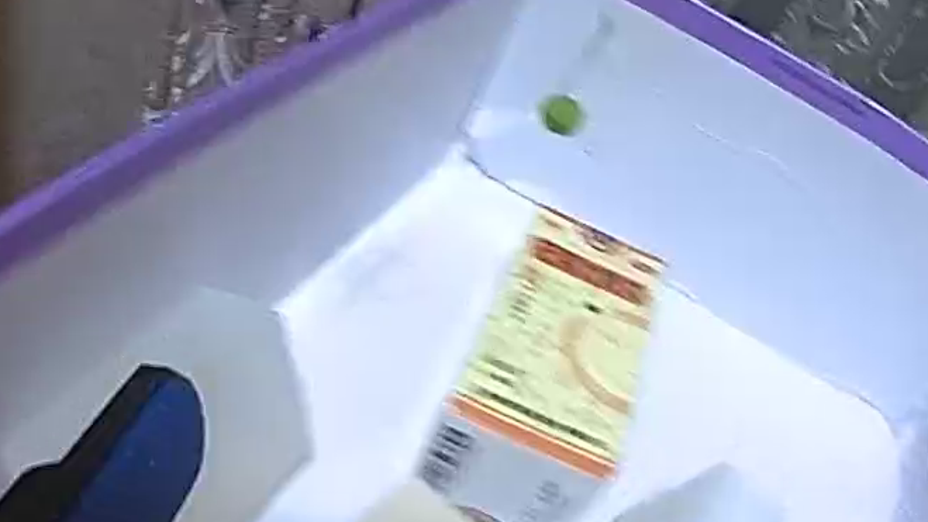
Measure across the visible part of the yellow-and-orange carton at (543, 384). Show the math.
Real span ≈ 5.0 cm
Edges: (472, 351), (628, 424)
Span in the image = sqrt((628 - 472)^2 + (424 - 351)^2) = 172 px
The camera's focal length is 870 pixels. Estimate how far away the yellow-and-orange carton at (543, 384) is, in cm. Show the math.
Depth = focal length * real span / span in the image = 870 * 5.0 / 172 = 25.3 cm
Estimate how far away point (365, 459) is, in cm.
25.2
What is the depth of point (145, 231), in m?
0.185
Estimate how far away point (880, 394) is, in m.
0.355
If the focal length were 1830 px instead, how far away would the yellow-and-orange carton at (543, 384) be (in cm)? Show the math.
Depth = focal length * real span / span in the image = 1830 * 5.0 / 172 = 53.2 cm
